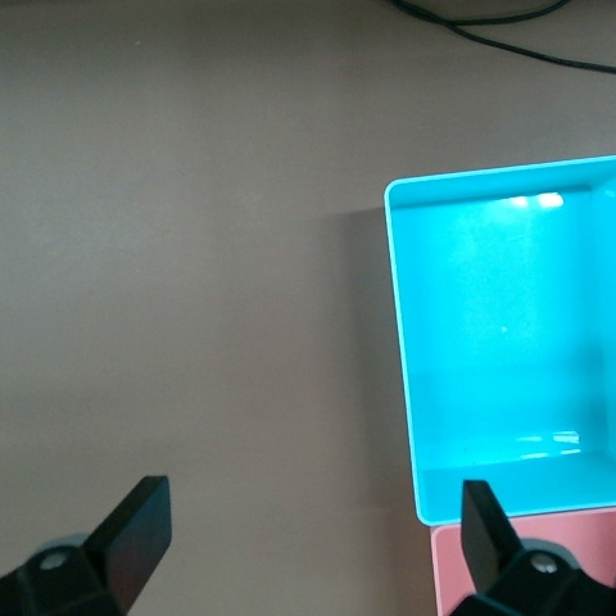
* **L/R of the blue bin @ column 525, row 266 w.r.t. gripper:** right
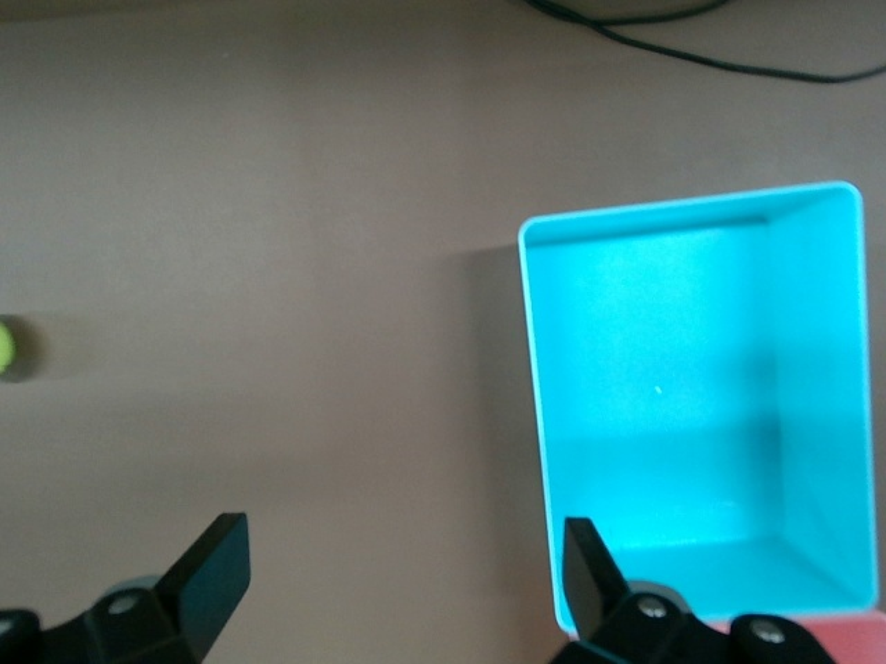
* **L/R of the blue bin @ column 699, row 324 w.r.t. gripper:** right
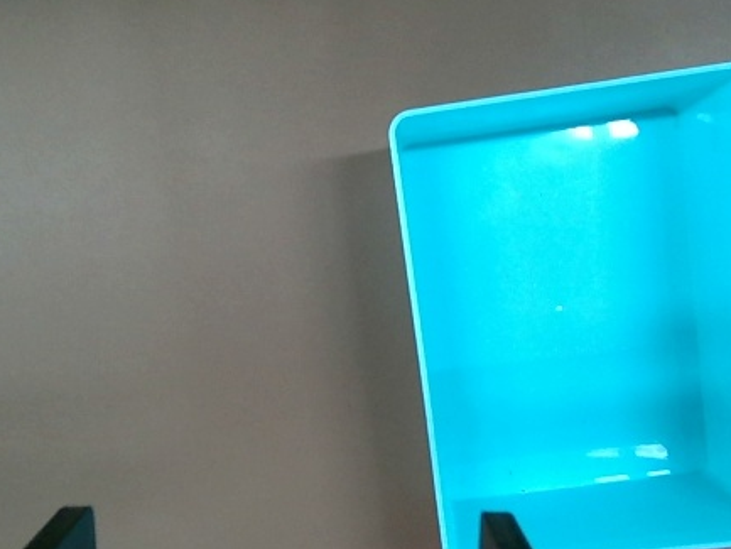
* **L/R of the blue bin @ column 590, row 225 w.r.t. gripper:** right
